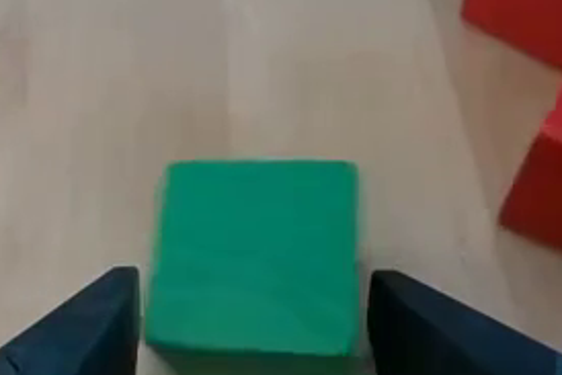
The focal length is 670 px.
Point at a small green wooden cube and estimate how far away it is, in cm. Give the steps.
Position in the image: (255, 255)
Opposite edges: (148, 282), (359, 282)
Size in the image = 359 - 148 = 211 px
True size ≈ 2.9 cm
Depth = focal length * true size / size in the image = 670 * 2.9 / 211 = 9.2 cm
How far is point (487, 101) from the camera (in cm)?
13.3
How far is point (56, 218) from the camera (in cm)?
13.7
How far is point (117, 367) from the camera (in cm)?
8.5
